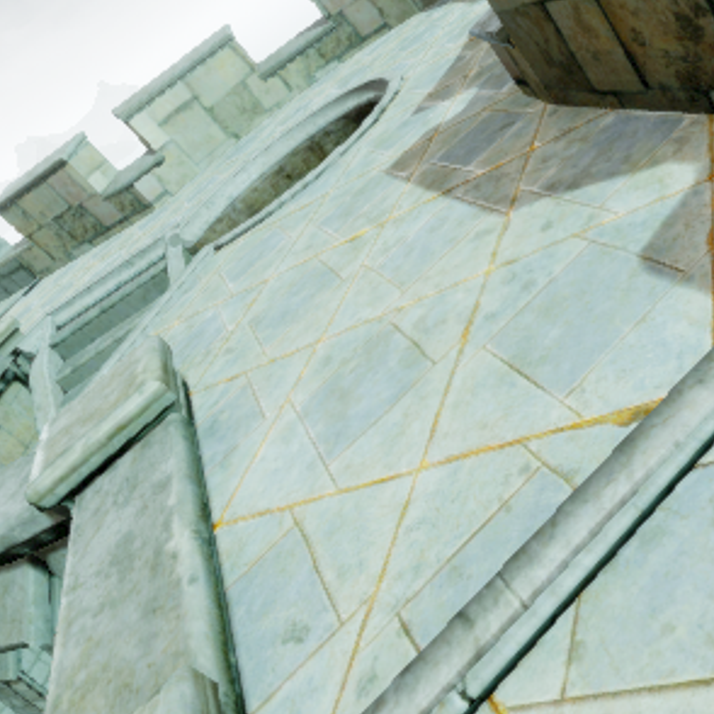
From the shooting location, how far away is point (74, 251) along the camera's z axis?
1467 cm

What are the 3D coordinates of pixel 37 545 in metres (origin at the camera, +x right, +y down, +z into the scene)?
(-1.96, 1.14, 5.78)

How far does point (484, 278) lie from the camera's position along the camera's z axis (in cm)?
388

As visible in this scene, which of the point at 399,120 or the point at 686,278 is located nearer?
the point at 686,278

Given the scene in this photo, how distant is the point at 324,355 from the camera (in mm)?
4527

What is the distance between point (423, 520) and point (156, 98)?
11560 millimetres

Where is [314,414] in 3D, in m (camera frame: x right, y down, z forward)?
(-0.18, 0.26, 4.09)

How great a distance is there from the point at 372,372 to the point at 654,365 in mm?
1687

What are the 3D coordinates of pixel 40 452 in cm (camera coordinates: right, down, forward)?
(-181, 51, 527)

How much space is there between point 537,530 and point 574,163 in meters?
2.49

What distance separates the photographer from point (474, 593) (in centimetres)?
247

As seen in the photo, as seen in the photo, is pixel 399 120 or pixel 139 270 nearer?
pixel 399 120

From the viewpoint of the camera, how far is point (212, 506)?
13.5 ft

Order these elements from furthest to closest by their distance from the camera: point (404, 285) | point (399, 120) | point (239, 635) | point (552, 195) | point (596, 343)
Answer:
point (399, 120), point (404, 285), point (552, 195), point (239, 635), point (596, 343)

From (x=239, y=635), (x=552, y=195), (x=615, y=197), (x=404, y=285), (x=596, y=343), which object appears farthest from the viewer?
(x=404, y=285)

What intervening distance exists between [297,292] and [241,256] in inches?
77.0

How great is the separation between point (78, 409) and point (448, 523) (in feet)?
11.0

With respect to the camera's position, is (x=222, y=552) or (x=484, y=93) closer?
(x=222, y=552)

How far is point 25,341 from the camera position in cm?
1123

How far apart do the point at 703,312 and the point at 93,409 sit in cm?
384

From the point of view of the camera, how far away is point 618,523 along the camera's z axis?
214 cm

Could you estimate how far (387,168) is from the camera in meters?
6.46

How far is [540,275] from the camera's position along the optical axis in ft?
11.5
